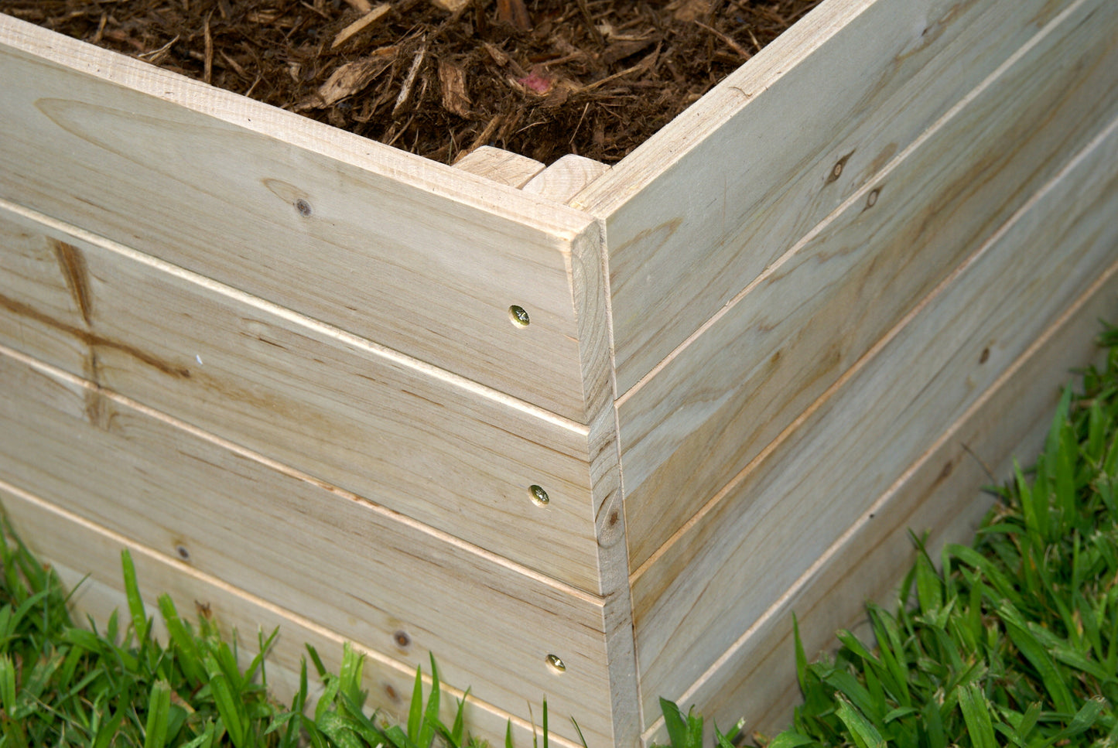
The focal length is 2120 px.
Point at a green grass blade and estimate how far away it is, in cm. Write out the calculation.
Pixel: (135, 596)
Edges: (124, 549), (142, 640)
Span in the image = √((142 − 124)² + (640 − 549)²) = 93 px
Physical span ≈ 6.5 cm
Distance from the camera = focal length × physical span / span in the image = 2120 × 6.5 / 93 = 148.2 cm
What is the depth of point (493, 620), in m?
1.31
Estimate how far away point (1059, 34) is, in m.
1.44
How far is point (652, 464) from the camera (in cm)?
122.2
